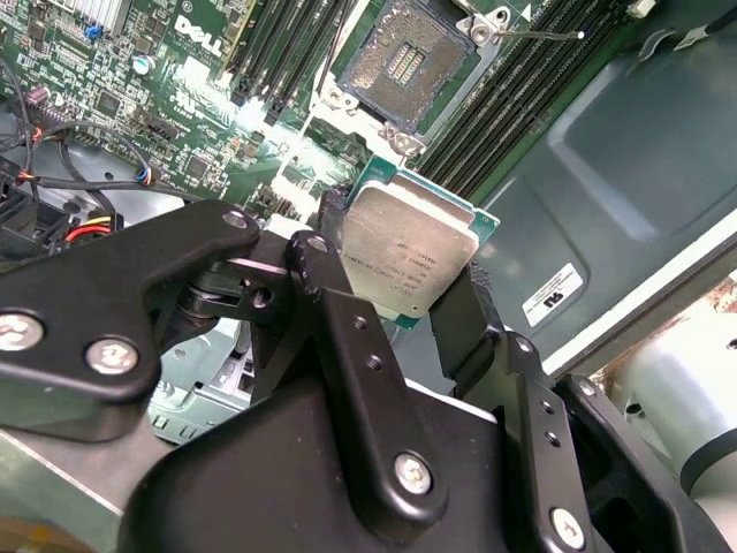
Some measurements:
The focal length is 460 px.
Prompt: Work out how far the cpu seen at column 411, row 237 is from the camera's viewpoint. A rough figure will do.
Response: 14 cm

Prompt: Depth to the surface at column 63, row 128, please. A rough figure will do.
Response: 26 cm

Prompt: Q: distance between the surface at column 699, row 17 and the cpu seen at column 411, row 237? A rough figure will do.
Response: 18 cm

Prompt: Could you estimate how far the surface at column 674, row 38 is from the camera? A rough figure will do.
Response: 21 cm

Prompt: Is the surface at column 373, row 20 nearer than 10 cm to the camera or not?
Response: nope

